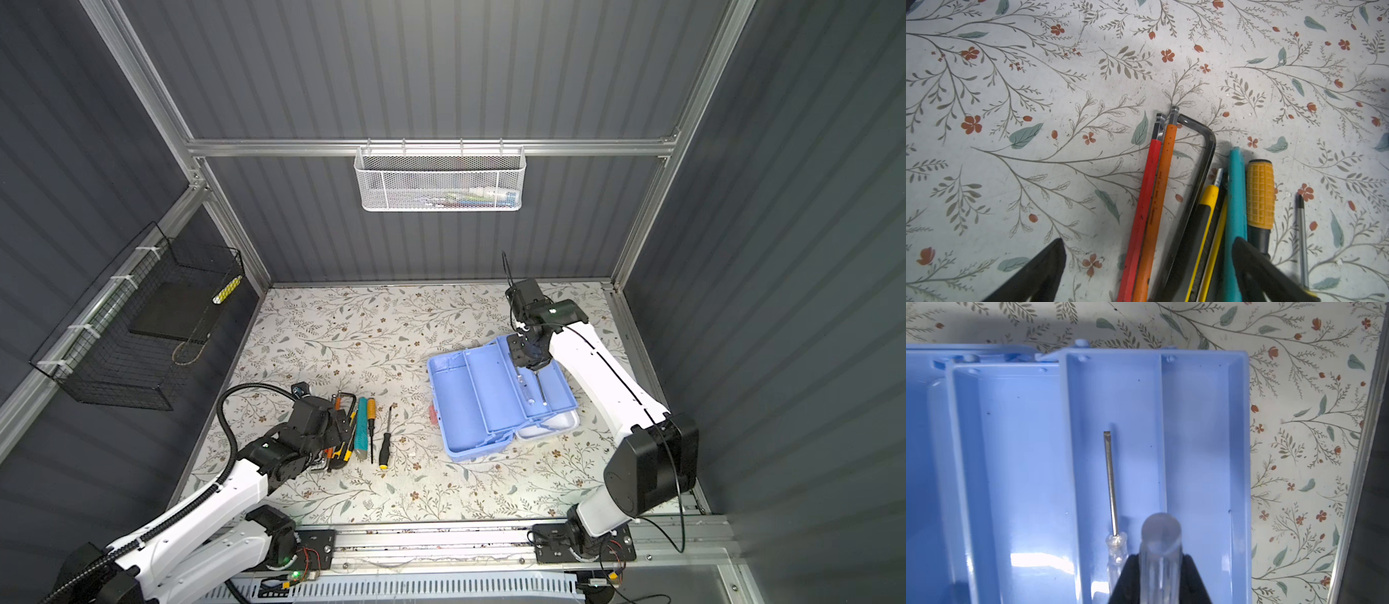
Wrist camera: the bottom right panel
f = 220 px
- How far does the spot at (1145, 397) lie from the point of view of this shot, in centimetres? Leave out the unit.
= 15.8
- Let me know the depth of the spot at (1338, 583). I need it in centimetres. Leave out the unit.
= 32.3
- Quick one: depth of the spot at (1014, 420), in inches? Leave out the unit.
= 7.2
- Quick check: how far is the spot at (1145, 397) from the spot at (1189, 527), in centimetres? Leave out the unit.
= 10.2
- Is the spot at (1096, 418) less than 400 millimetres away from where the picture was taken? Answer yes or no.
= yes
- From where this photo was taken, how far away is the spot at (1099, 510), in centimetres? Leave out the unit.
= 16.1
